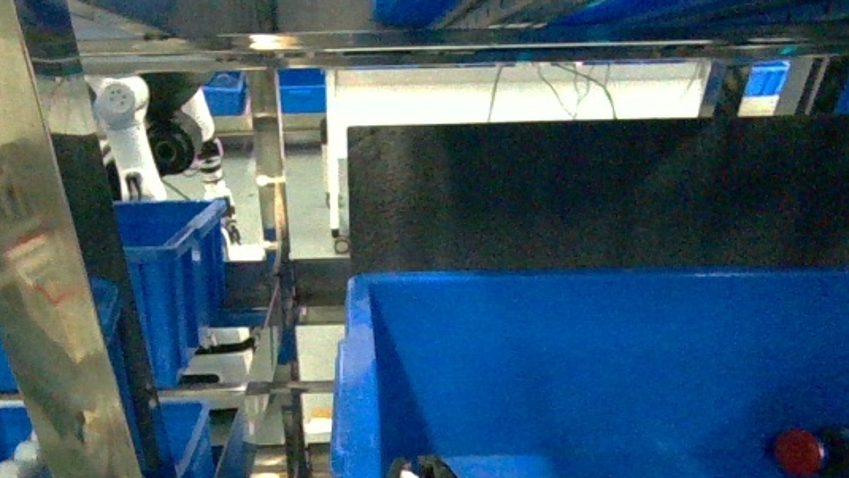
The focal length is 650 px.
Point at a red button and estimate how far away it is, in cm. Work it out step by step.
Location: (799, 453)
Edge pixels: (799, 429), (799, 475)
Apparent size = 475 - 429 = 46 px
Physical size ≈ 3.7 cm
Depth = focal length · physical size / apparent size = 650 · 3.7 / 46 = 52.3 cm
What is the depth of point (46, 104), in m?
0.178
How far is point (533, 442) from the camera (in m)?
0.546
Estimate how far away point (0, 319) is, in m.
0.211
